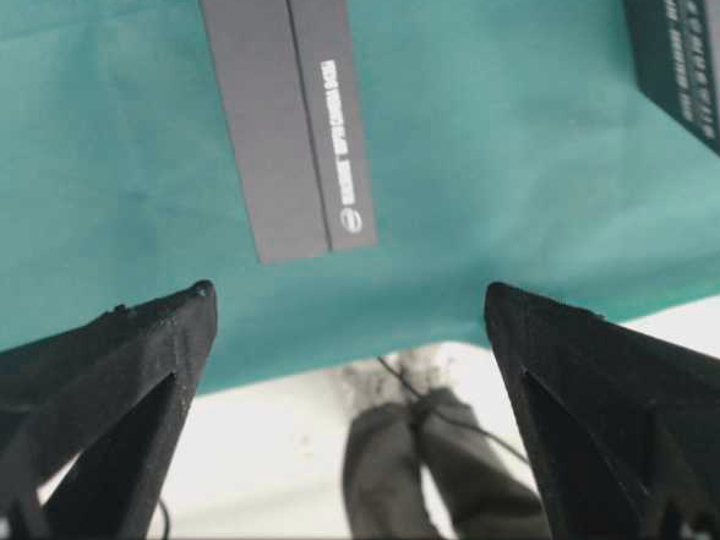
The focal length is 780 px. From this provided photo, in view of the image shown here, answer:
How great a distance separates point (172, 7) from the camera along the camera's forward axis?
351 millimetres

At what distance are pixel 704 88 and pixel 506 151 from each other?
0.11 meters

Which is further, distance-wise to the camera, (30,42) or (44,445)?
(30,42)

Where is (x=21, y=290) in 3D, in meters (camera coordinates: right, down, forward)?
(-0.182, 0.011, 0.414)

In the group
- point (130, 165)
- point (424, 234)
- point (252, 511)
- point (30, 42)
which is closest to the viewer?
point (30, 42)

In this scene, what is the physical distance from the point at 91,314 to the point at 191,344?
0.30 metres

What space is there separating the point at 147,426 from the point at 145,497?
0.01m

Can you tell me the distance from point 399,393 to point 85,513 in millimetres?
1294

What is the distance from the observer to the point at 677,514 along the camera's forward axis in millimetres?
88

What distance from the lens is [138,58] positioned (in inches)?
14.20

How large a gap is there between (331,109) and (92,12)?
130 mm

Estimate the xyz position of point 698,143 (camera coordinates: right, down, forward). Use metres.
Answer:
(0.188, -0.070, 0.436)

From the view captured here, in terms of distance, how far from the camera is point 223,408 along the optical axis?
4.526ft

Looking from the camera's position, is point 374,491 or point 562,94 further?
point 374,491

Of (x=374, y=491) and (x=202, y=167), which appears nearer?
(x=202, y=167)

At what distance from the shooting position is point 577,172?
43.2 centimetres

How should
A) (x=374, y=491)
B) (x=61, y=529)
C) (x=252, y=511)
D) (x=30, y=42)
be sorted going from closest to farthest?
1. (x=61, y=529)
2. (x=30, y=42)
3. (x=374, y=491)
4. (x=252, y=511)

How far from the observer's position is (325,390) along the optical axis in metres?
1.39

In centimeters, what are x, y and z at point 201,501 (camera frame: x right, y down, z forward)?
(-30.4, 44.4, 148.6)

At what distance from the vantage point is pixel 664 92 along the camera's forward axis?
0.38 m

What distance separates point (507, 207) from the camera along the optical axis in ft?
1.43

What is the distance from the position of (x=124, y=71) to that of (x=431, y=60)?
5.82 inches

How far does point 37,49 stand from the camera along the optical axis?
0.35m
